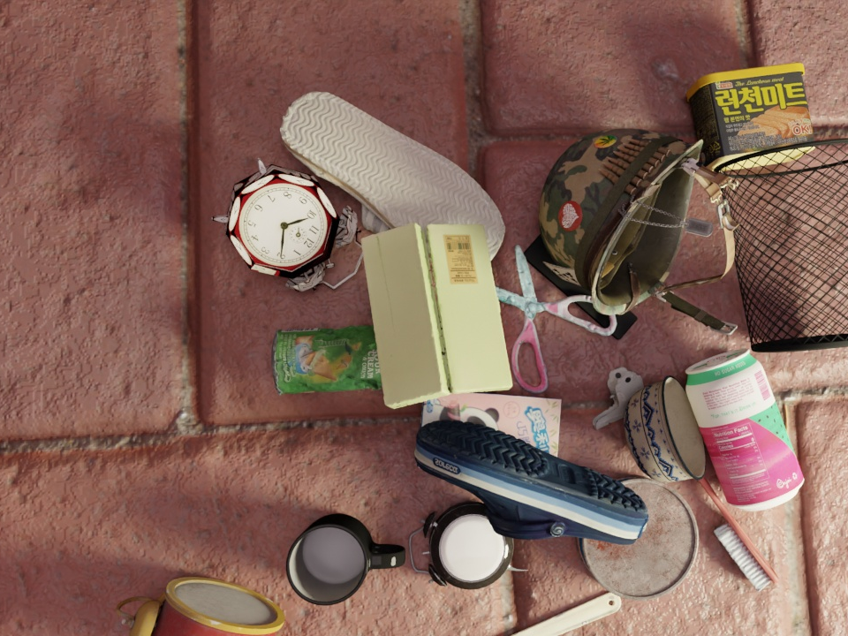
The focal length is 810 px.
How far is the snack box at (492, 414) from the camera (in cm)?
89.6
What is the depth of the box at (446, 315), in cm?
83.3
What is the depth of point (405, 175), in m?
0.874
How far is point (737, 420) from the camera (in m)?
0.857
